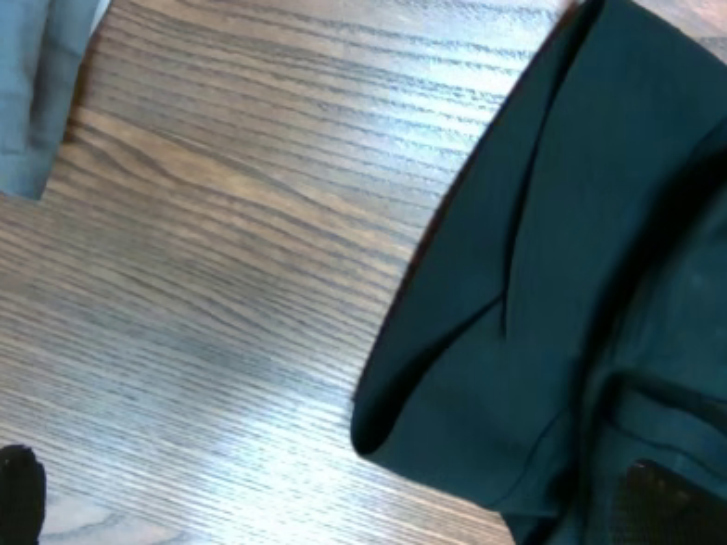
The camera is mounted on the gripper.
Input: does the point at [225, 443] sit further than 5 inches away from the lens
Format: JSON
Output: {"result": true}
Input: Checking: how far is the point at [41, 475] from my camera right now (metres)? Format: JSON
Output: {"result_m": 0.094}
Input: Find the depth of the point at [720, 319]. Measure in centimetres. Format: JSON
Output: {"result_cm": 23.9}
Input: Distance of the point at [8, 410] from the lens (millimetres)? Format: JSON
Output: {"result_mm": 242}
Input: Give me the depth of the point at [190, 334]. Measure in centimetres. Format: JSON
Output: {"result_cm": 23.9}
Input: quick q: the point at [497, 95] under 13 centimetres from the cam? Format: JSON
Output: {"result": false}
